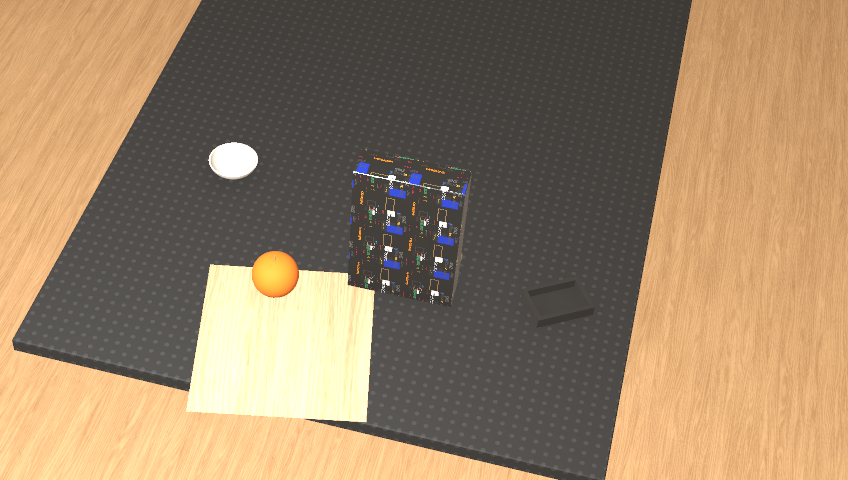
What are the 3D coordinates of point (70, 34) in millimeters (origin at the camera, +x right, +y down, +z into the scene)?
(-956, -556, 3955)

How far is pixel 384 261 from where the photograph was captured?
2.442 meters

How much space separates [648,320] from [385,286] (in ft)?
3.619

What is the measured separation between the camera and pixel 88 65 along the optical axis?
3.876m

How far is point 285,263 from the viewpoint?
7.997ft

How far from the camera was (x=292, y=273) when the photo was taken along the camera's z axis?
244.0 centimetres

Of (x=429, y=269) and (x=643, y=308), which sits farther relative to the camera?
(x=643, y=308)

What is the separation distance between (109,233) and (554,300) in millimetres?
782

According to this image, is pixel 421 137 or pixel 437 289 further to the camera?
pixel 421 137

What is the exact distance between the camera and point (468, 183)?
2306mm

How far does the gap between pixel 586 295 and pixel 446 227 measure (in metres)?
0.309

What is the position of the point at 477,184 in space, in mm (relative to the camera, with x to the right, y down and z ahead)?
(99, -102, 2694)

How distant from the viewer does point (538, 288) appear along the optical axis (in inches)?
98.68

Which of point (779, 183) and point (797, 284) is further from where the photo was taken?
point (779, 183)

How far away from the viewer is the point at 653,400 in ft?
10.685

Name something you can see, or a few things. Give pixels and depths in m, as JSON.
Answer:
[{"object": "box", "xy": [407, 226], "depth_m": 2.368}]

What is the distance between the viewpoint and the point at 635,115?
2852 mm

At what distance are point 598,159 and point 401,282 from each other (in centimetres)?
51.9
